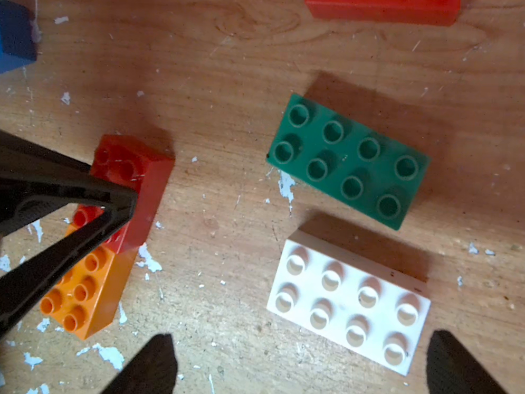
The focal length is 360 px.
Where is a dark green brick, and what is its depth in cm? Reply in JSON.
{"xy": [357, 165], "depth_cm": 15.0}
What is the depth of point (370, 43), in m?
0.17
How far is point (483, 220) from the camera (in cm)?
15.5
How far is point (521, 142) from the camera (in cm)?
15.1
